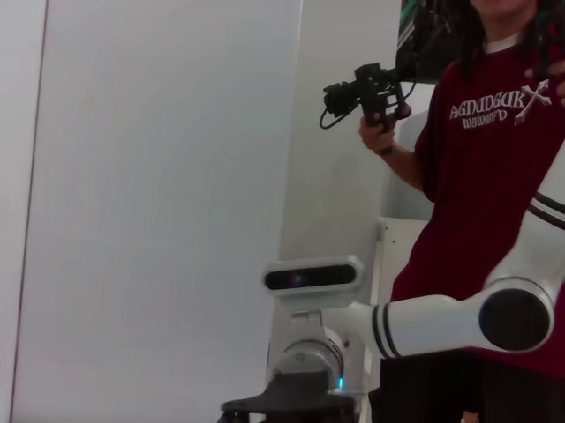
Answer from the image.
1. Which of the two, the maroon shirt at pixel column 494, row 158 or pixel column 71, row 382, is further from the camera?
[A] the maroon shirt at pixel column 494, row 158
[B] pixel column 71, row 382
[A] the maroon shirt at pixel column 494, row 158
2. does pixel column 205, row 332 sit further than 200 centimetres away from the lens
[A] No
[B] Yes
[A] No
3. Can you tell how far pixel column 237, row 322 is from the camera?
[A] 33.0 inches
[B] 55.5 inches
[A] 33.0 inches
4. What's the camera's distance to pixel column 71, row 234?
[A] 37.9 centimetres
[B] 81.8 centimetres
[B] 81.8 centimetres
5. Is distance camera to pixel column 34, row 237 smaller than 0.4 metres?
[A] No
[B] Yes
[A] No
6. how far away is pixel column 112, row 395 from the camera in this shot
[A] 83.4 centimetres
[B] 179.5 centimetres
[A] 83.4 centimetres
